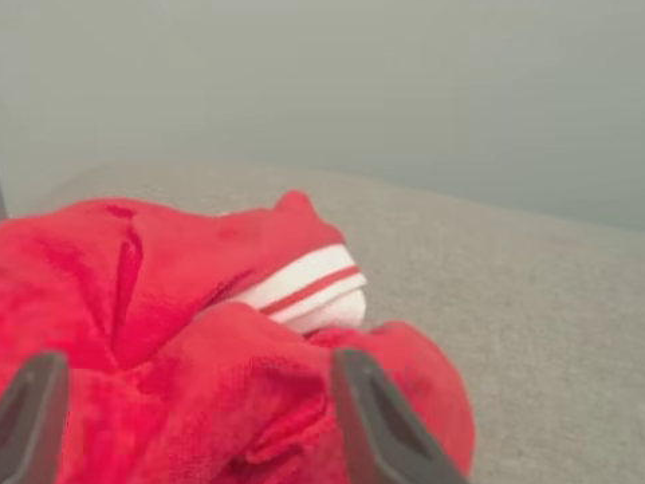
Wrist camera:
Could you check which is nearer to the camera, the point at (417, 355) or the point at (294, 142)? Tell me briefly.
Pretty sure it's the point at (417, 355).
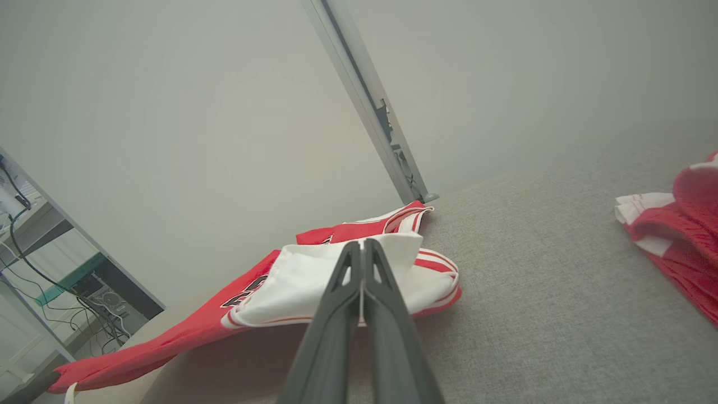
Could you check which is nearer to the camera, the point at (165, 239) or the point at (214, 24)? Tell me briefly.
Pretty sure it's the point at (214, 24).
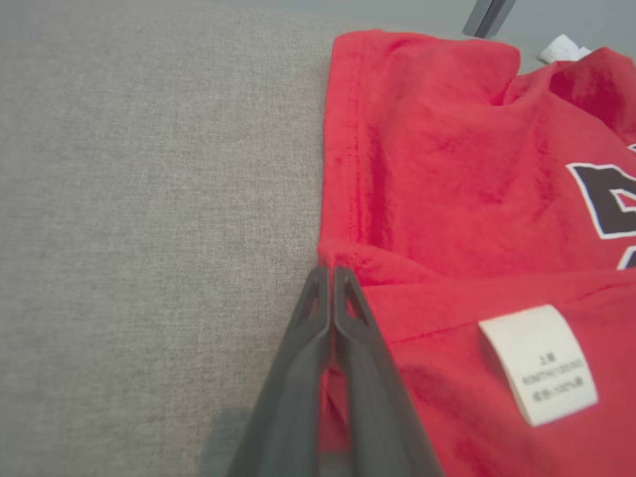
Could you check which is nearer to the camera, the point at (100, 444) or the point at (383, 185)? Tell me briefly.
Pretty sure it's the point at (100, 444).
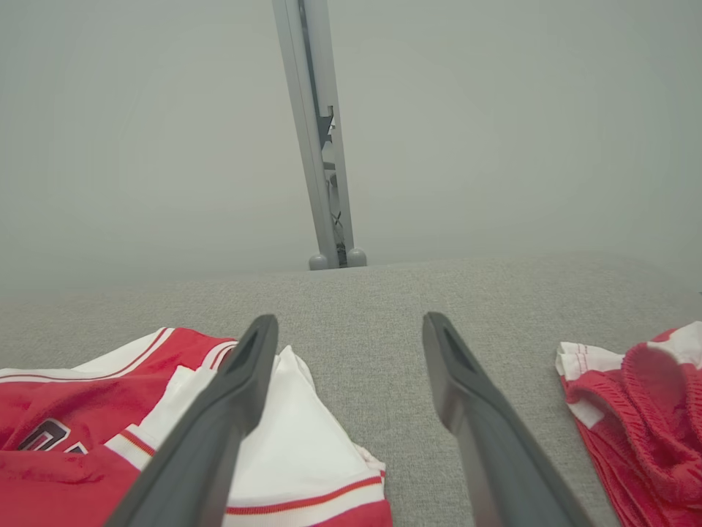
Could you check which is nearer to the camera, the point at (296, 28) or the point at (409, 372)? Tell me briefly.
Pretty sure it's the point at (409, 372).
